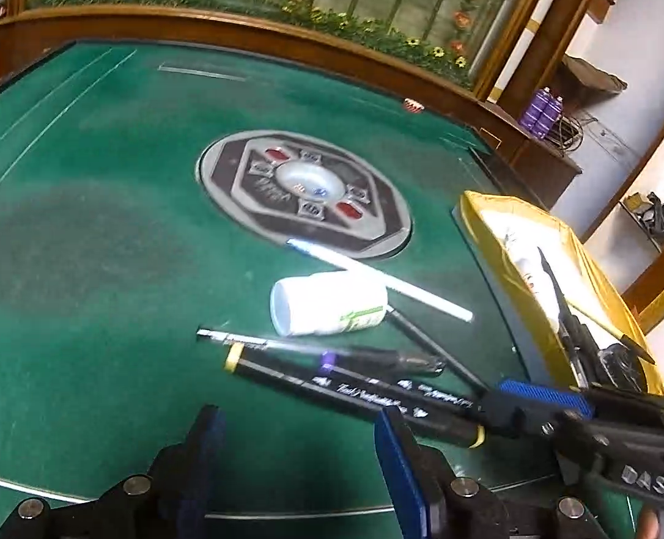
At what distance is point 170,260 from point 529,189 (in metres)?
0.58

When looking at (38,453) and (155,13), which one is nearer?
(38,453)

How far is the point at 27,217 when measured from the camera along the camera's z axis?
190 millimetres

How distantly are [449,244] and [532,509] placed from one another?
29.7cm

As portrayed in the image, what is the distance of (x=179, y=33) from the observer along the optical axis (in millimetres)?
995

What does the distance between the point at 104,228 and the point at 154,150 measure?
0.11 meters

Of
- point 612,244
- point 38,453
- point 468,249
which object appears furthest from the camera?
point 612,244

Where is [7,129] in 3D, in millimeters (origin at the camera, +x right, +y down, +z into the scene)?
(-311, -153, 248)

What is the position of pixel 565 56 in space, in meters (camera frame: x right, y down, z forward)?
(1.032, -0.960, 1.213)

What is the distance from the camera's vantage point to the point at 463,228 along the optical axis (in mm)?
366

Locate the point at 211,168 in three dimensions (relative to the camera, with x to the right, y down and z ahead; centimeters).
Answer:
(-9.7, -8.5, 29.3)

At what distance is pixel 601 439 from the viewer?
4.38 inches

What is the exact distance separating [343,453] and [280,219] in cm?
17.1

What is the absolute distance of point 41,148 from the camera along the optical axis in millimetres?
244

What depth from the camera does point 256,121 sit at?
38.9cm

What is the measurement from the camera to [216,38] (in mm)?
1041

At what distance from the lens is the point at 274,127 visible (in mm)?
390

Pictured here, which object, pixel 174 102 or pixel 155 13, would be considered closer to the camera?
pixel 174 102

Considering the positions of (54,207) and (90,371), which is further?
(54,207)

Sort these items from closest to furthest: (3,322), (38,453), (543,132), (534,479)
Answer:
(38,453) < (3,322) < (534,479) < (543,132)

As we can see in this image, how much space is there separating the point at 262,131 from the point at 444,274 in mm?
232

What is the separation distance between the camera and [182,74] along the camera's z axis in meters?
0.44

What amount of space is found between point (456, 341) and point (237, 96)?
15.09 inches
